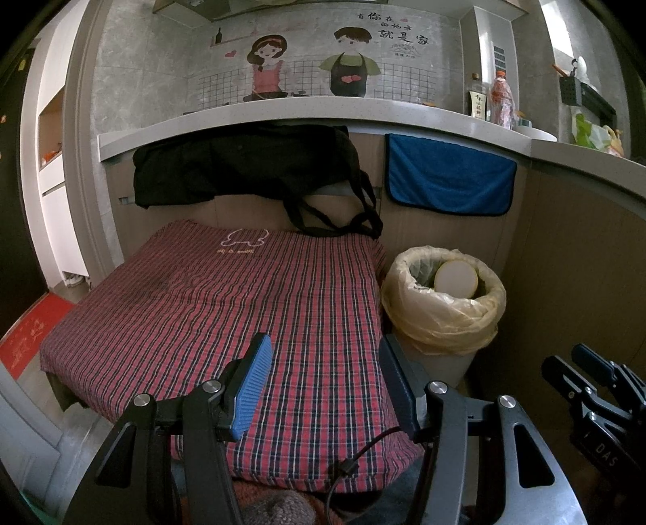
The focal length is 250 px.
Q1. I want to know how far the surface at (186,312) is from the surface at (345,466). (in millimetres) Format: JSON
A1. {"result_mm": 306}

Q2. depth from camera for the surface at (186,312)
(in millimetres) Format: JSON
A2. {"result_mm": 339}

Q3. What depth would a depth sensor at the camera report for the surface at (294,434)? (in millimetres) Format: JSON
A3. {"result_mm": 197}

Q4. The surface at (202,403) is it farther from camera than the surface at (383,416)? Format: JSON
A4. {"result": false}

